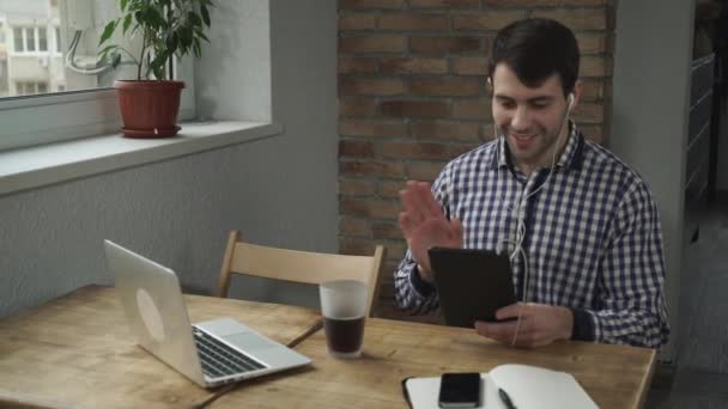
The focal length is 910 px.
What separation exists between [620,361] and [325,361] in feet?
1.56

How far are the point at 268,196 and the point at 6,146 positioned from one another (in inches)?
34.2

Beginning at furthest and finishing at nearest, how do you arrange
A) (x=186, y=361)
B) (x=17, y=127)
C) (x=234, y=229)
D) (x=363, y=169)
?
(x=363, y=169)
(x=234, y=229)
(x=17, y=127)
(x=186, y=361)

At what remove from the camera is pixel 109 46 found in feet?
8.34

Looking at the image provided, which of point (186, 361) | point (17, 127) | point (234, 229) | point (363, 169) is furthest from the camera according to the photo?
point (363, 169)

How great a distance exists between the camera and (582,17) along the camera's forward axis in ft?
9.13

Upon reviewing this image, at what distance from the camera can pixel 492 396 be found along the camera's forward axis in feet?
4.28

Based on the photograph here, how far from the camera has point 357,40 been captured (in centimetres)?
307

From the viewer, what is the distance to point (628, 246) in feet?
5.85

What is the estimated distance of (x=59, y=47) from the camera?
2.37 meters

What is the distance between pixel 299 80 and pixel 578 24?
0.89m

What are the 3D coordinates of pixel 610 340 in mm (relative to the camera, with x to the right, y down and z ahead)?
(453, 250, 1678)

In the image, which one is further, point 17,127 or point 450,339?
point 17,127

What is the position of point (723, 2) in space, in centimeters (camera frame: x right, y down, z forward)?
(254, -142, 643)

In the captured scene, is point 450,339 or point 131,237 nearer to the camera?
point 450,339

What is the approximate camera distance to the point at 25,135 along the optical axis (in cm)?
220

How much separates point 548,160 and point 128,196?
99 centimetres

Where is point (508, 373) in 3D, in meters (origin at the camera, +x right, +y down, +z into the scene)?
(0.21, 0.25, 1.35)

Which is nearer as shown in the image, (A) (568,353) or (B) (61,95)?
(A) (568,353)

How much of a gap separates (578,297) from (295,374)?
2.30 feet

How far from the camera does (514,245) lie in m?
1.90

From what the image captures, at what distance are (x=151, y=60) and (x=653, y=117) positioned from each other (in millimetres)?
1559

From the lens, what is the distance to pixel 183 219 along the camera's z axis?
2.40 metres
